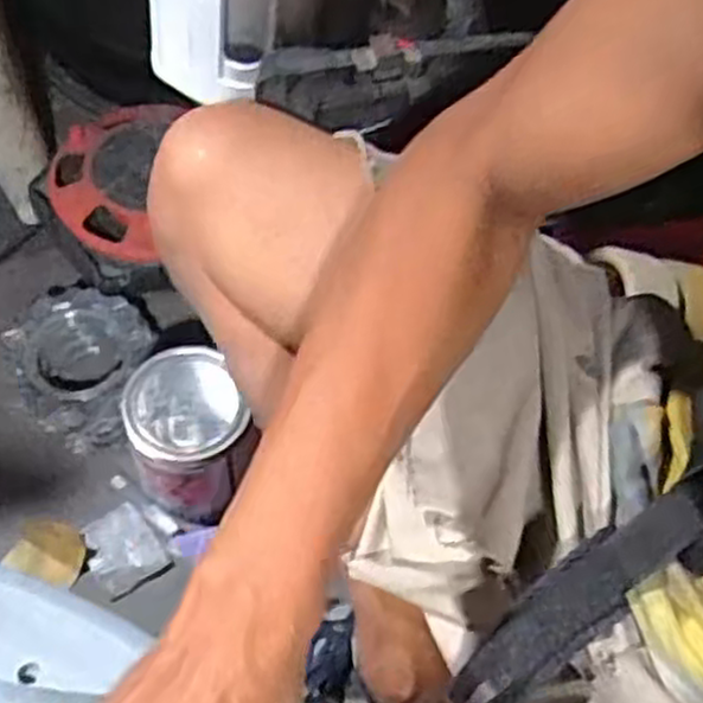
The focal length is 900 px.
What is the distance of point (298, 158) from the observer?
20.12 inches

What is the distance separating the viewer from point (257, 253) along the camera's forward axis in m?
0.509

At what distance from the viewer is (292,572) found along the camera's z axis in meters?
0.356

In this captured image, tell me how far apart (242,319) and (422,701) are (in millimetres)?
291

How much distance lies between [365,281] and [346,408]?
0.057 metres

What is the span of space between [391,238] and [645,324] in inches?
7.03

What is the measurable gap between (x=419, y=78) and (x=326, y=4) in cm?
9.4

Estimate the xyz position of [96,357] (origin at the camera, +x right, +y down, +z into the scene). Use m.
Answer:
(-0.235, 0.006, 0.823)

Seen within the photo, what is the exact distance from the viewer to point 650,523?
402 millimetres

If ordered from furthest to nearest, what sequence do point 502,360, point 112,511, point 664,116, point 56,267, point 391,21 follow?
point 56,267 → point 112,511 → point 391,21 → point 502,360 → point 664,116

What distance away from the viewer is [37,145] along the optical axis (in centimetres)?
87.0

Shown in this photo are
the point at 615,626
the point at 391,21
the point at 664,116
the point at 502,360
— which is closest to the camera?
the point at 664,116

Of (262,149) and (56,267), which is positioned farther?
(56,267)

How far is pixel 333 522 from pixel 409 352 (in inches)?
3.02

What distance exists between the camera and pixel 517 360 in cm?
50.2

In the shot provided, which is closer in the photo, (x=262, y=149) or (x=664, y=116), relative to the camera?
(x=664, y=116)

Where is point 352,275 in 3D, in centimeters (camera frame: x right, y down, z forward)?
(0.0, -3.3, 40.0)

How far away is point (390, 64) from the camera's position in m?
0.577

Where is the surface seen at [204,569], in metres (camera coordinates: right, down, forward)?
(-0.059, 0.088, 0.358)

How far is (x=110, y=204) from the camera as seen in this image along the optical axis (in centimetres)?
83.6

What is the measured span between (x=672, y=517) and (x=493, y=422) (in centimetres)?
12.8

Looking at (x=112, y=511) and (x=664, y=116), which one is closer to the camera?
(x=664, y=116)

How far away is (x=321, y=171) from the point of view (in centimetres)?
51.2
